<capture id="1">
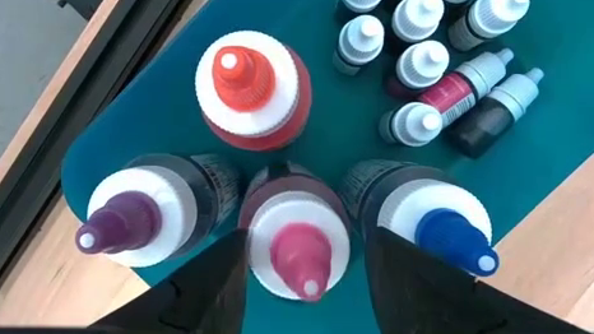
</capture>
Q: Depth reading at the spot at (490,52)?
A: 19.1 cm
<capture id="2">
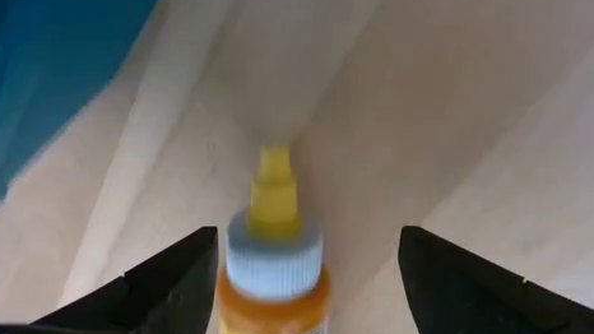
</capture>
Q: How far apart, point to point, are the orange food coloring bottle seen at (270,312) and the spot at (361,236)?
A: 3.9 cm
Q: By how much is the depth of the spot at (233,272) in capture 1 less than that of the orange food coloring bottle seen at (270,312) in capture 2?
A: 2.7 cm
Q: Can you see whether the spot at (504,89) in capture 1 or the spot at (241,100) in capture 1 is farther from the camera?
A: the spot at (504,89) in capture 1
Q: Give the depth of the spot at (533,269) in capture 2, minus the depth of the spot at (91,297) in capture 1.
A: -6.8 cm
